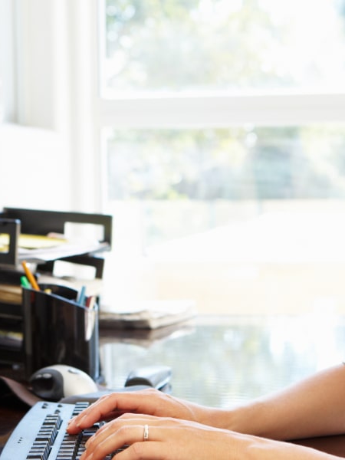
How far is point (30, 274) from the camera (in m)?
1.396
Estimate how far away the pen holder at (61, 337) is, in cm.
131.0
